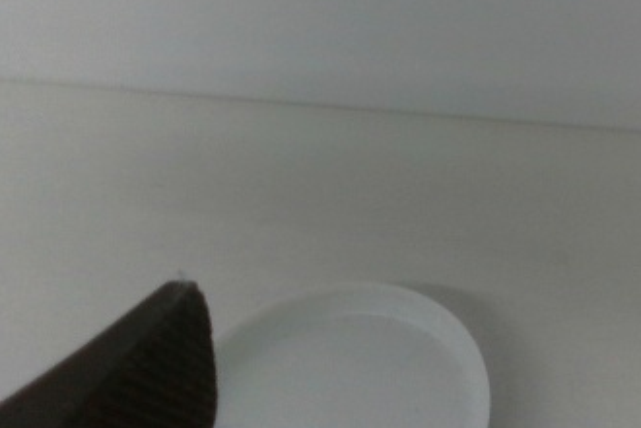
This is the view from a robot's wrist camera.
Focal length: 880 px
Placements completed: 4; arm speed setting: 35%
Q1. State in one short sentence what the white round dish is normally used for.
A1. It is normally used for holding or serving food.

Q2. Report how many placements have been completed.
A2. 4 placements

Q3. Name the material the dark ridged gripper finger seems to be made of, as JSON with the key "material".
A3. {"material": "rubber or plastic"}

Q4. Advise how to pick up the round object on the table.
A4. Grip it gently by the rim.

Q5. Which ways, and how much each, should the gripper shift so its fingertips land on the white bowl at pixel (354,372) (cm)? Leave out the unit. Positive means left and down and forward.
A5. 5.4, 25.1, 33.2

